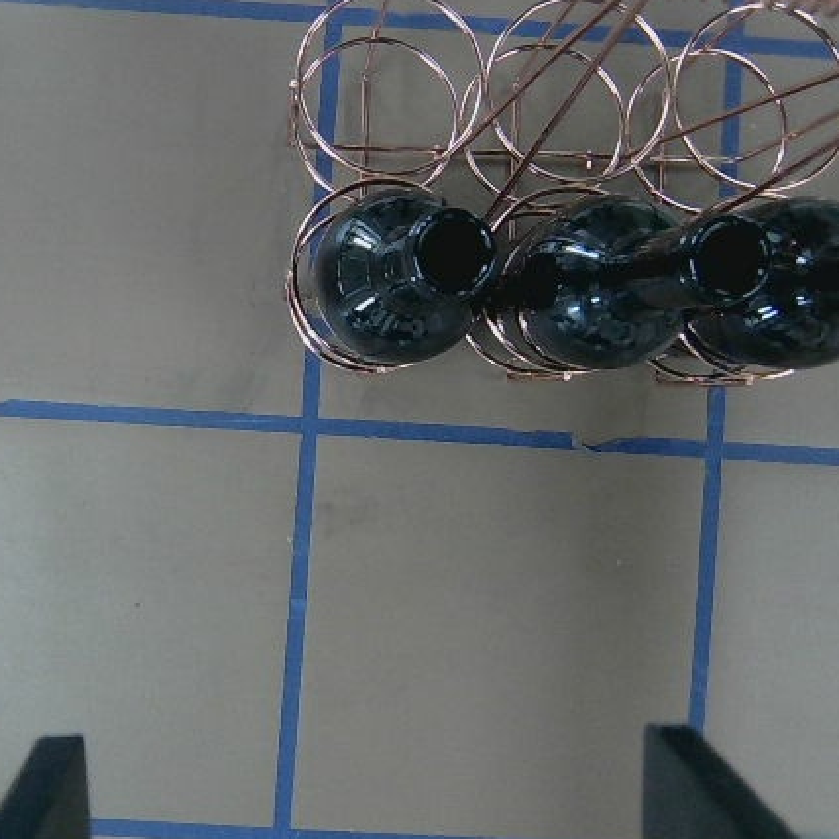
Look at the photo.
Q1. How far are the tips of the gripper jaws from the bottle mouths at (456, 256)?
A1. About 0.157 meters

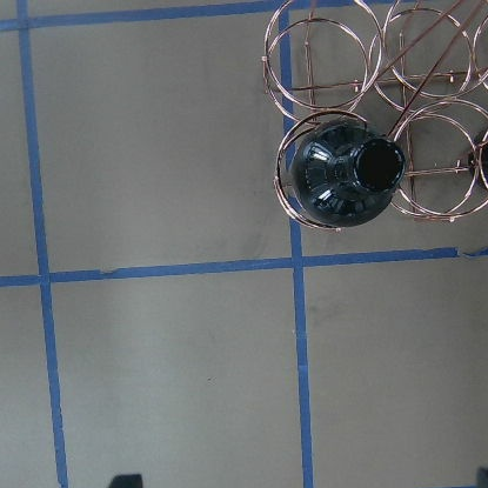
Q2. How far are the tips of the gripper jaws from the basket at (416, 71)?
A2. About 0.443 meters

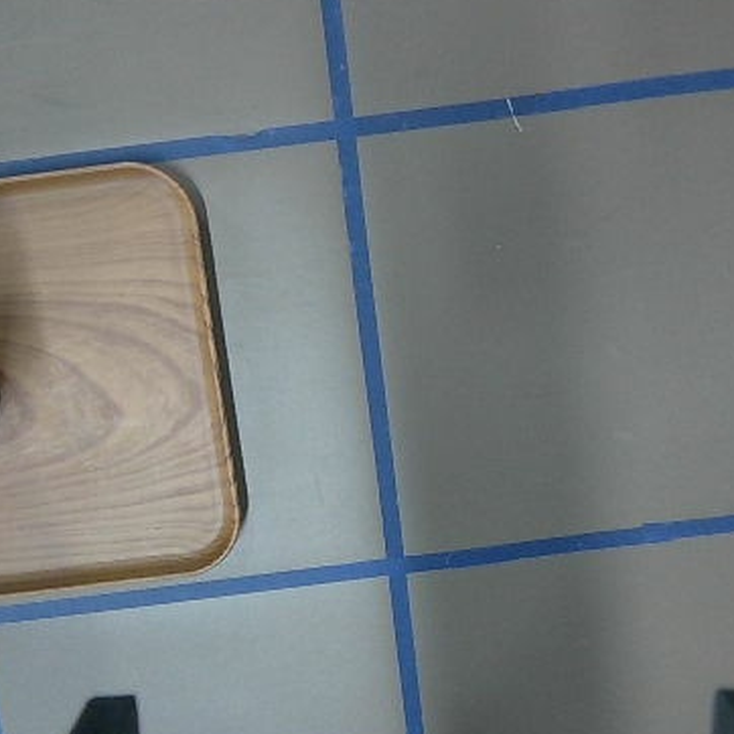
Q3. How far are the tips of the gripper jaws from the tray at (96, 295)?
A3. About 0.378 meters

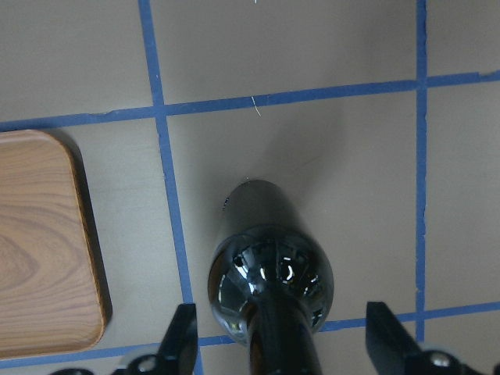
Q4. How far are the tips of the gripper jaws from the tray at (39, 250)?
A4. About 0.288 meters

